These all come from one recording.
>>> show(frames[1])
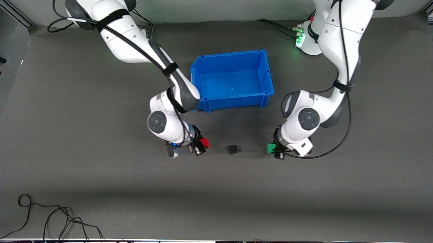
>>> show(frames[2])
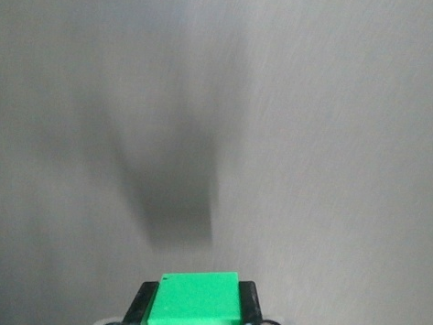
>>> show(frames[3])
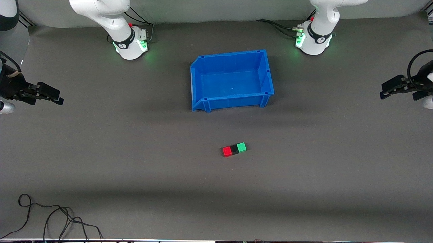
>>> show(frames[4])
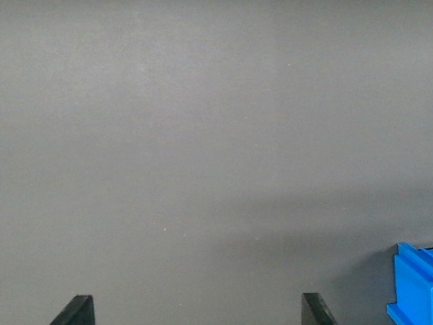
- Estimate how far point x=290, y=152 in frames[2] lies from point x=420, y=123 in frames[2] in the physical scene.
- 7.0 centimeters
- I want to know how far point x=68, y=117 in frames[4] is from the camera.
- 57.2 centimeters
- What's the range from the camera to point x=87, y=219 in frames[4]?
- 59.5 centimeters
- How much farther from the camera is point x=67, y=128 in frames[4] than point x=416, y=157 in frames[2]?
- 38.4 centimeters
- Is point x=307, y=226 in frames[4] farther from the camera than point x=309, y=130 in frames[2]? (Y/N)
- Y
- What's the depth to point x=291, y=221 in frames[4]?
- 59.4 centimeters
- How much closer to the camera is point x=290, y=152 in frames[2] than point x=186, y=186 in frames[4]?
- 40.0 centimeters
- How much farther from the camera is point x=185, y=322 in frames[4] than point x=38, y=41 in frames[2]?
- 44.8 centimeters
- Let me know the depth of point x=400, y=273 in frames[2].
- 20.6 centimeters
